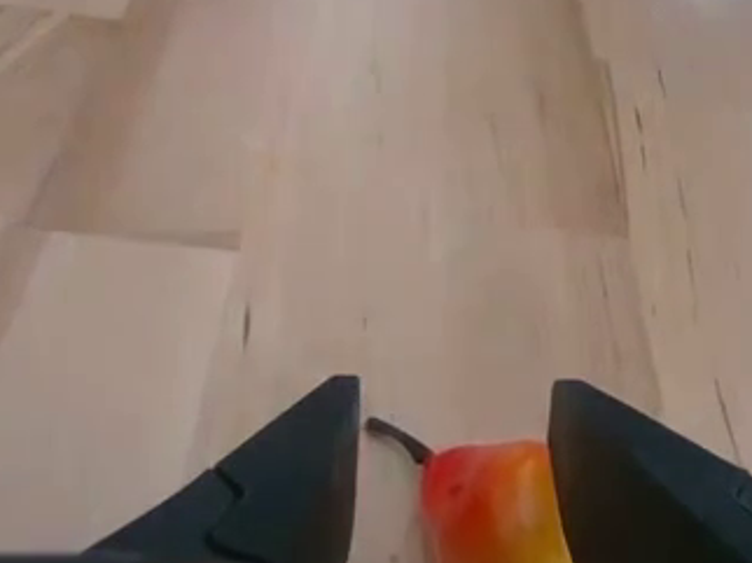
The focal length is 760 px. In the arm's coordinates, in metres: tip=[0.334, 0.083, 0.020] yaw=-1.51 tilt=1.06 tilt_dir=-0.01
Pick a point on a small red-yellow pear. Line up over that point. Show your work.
Small red-yellow pear: at (491, 529)
Spot straight below the gripper: (447, 467)
Error right in the picture ≈ 0.005 m
Error up in the picture ≈ -0.012 m
Picture right, in the arm's axes = (cos(yaw), sin(yaw)) = (cos(-1.51), sin(-1.51)) = (0.061, -0.998)
Picture up, in the arm's axes = (-sin(yaw), cos(yaw)) = (0.998, 0.061)
Move = error right × picture right + error up × picture up = 0.005 × (0.061, -0.998) + (-0.012) × (0.998, 0.061) = (-0.012, -0.006) m
Goal = tip + move = (0.334, 0.083) + (-0.012, -0.006) = (0.322, 0.077) m
Length of the move = √((-0.012)² + (-0.006)²) = 0.013 m
Lined up before the move (within 0.02 m)? 0.013 < 0.02, so yes
